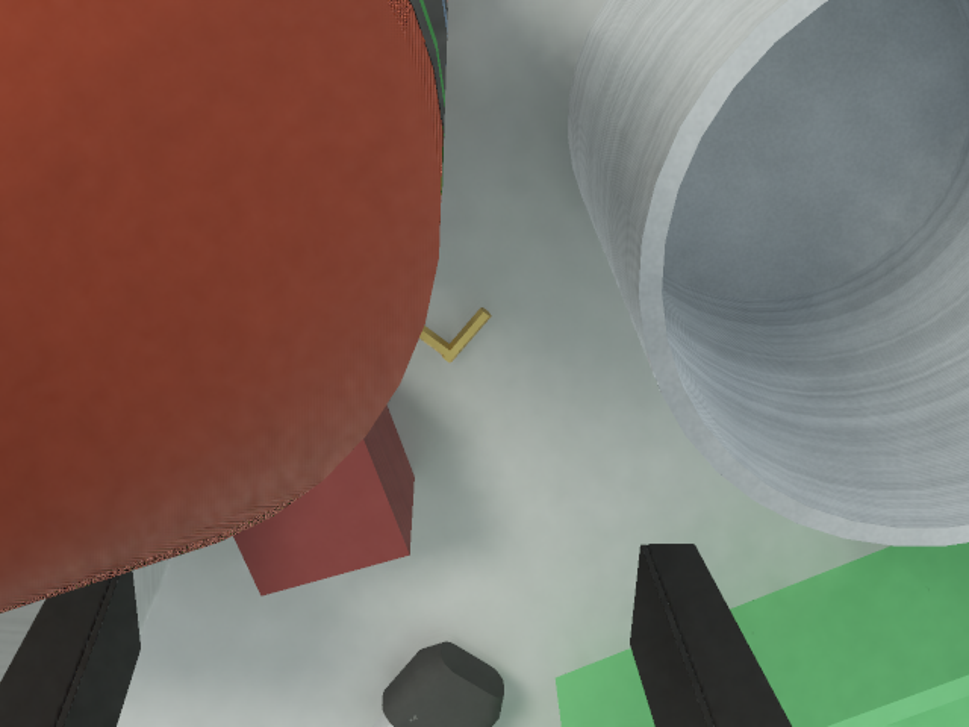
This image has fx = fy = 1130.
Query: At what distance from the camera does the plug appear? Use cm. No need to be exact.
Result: 28 cm
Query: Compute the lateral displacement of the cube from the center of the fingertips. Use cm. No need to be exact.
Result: 1 cm to the left
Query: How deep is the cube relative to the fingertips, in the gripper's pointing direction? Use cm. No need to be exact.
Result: 8 cm
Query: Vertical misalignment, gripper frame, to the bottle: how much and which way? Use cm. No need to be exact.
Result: 7 cm up
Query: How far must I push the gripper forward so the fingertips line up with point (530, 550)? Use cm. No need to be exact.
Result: 11 cm
